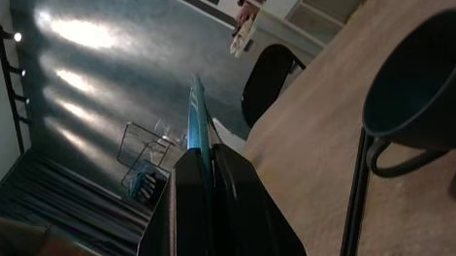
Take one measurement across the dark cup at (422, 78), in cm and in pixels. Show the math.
Actual span ≈ 9.7 cm
Opposite edges: (422, 23), (422, 165)
Apparent span = 165 − 23 = 142 px
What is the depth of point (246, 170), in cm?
8.5
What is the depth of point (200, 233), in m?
0.069
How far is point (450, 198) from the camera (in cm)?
23.9
